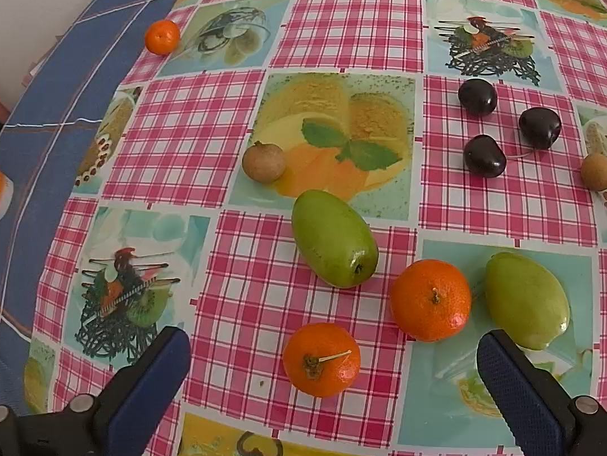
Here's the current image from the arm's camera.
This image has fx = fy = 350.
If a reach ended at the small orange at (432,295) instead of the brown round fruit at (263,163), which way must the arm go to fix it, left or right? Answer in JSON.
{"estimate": "left"}
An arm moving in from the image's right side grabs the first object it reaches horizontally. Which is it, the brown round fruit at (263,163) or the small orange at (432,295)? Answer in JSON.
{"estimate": "the small orange"}
